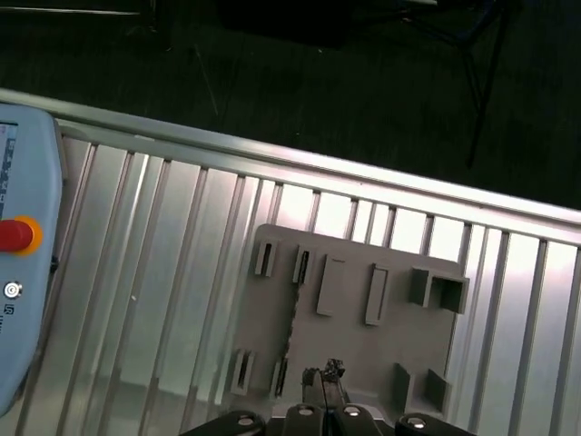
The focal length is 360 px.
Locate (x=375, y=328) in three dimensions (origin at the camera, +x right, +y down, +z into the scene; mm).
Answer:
(83, 105, 352)

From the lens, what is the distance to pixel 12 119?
337mm

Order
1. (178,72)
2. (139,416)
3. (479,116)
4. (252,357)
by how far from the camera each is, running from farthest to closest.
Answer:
(178,72)
(479,116)
(139,416)
(252,357)

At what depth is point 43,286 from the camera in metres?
0.330

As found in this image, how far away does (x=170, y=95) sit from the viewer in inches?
48.23

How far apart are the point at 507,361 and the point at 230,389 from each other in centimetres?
27.6

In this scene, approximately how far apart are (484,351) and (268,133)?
0.996 m

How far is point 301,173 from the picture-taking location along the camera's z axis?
37.3cm

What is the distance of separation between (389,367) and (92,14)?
147.2 centimetres

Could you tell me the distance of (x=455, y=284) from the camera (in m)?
0.333

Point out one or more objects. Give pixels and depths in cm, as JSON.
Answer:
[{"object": "holder plate", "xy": [349, 310], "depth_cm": 35.3}, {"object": "red button", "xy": [12, 234], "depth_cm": 30.9}]

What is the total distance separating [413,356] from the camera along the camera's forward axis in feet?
1.150

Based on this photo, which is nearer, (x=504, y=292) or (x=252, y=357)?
(x=252, y=357)

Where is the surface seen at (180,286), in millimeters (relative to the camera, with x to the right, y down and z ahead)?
(-111, 65, 362)

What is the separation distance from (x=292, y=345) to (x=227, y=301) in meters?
0.078

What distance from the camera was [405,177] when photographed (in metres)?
0.370

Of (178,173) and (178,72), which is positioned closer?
(178,173)

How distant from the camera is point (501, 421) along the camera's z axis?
35.2 centimetres
